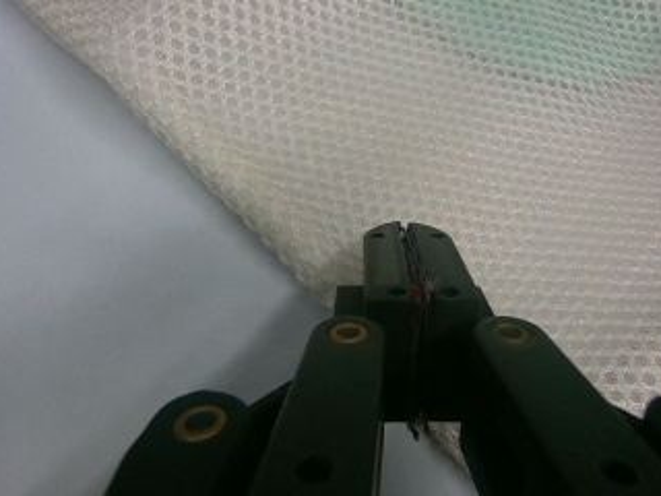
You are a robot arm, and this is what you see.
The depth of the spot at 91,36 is 12 cm.
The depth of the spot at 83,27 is 12 cm.
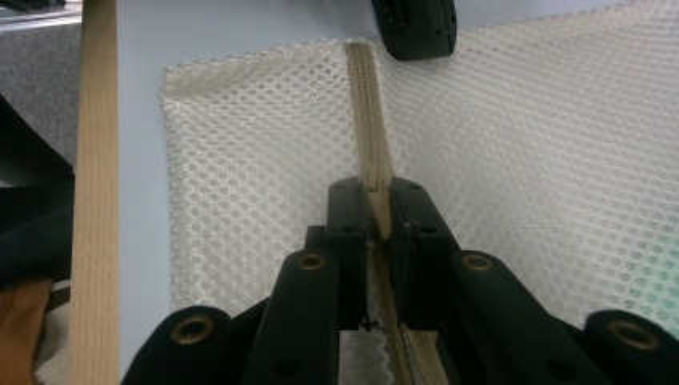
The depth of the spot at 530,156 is 13 cm.
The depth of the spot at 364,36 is 16 cm.
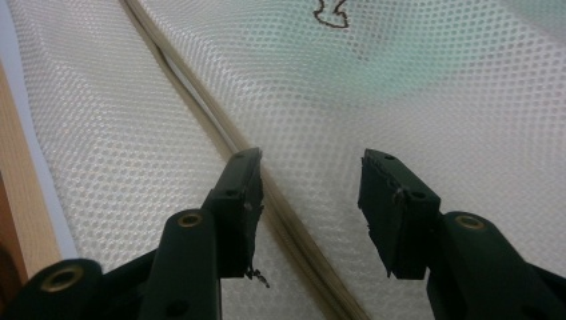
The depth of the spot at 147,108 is 16 cm.
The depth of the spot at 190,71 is 17 cm.
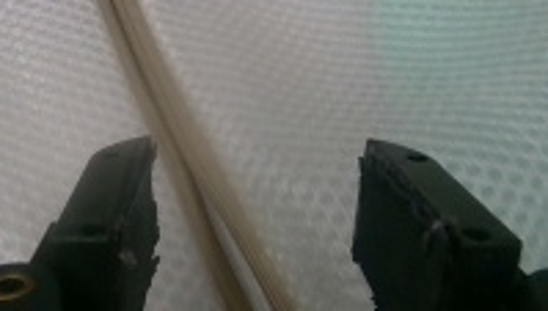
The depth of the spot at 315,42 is 17 cm.
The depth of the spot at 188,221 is 14 cm.
